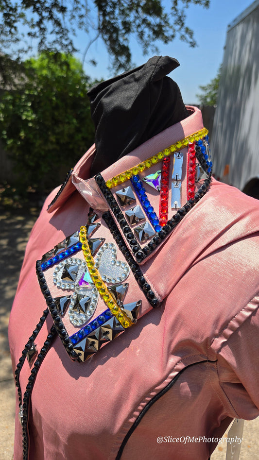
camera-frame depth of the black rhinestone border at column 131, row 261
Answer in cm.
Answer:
40.4 centimetres, roughly.
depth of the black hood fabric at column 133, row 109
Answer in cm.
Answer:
44.2 centimetres, roughly.
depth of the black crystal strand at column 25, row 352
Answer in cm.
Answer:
45.4 centimetres, roughly.
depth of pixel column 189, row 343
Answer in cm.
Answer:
37.1 centimetres, roughly.
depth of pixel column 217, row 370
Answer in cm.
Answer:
37.0 centimetres, roughly.
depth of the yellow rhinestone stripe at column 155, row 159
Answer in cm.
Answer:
42.1 centimetres, roughly.
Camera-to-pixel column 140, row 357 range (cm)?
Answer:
38.3 centimetres, roughly.
